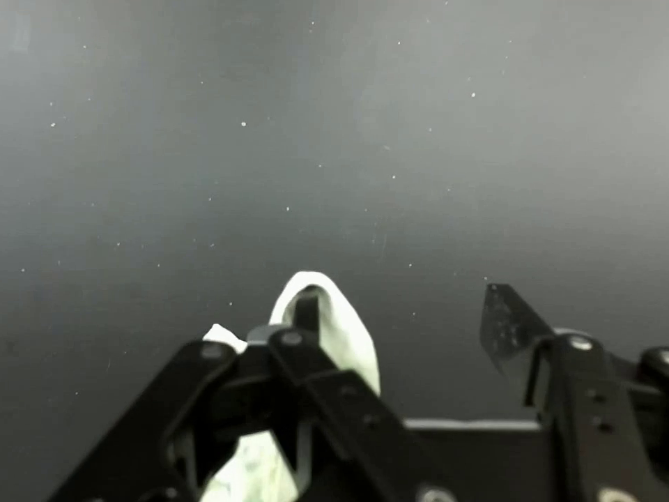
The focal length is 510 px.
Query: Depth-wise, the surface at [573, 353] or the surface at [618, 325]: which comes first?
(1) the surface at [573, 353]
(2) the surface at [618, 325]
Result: (1)
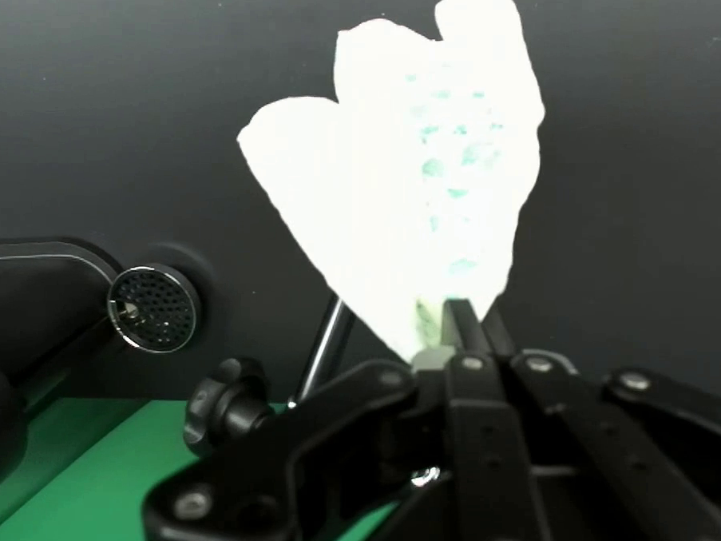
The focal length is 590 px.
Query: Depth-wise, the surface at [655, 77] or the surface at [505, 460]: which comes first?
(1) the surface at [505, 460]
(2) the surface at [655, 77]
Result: (1)
